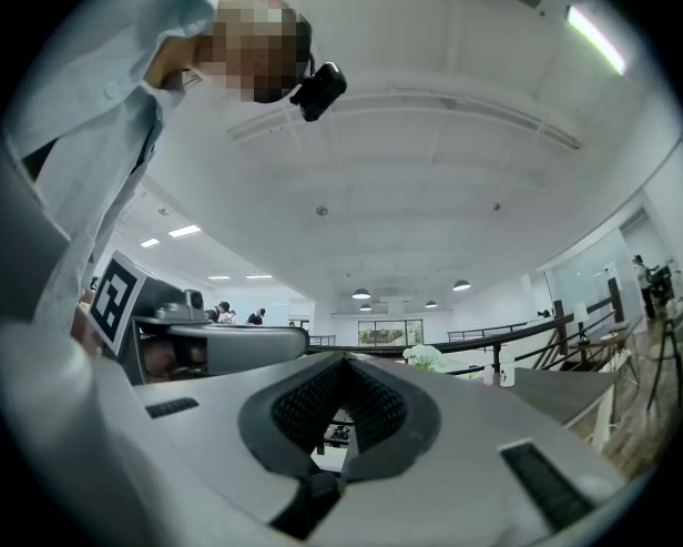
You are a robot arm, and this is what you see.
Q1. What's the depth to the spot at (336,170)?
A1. 8.3 ft

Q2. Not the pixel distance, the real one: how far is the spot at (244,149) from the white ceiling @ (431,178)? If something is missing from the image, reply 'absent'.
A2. 10.4 ft

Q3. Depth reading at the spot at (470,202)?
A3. 9.5 ft

